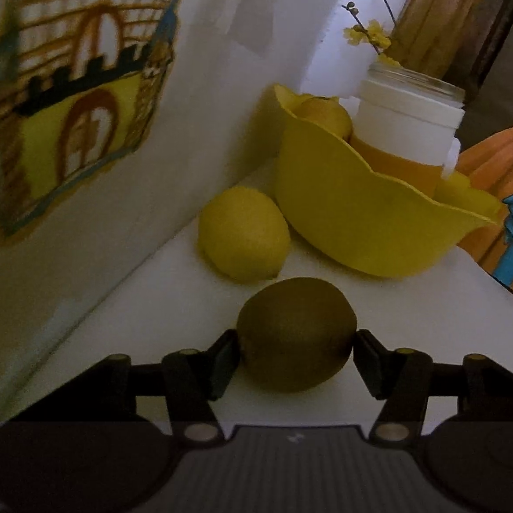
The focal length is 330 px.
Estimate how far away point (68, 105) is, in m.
0.065
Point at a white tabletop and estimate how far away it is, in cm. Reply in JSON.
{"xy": [448, 306], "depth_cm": 28.3}
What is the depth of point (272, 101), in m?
0.256
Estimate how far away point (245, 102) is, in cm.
20.5
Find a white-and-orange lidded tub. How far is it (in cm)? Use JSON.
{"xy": [408, 139], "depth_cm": 20.6}
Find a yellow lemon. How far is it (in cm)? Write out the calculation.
Location: (244, 233)
Opposite edges: (227, 188), (257, 282)
Apparent span = √((257 - 227)² + (282 - 188)²) = 99 px
Actual span ≈ 5.9 cm
Depth = focal length · actual span / apparent span = 330 · 5.9 / 99 = 19.7 cm
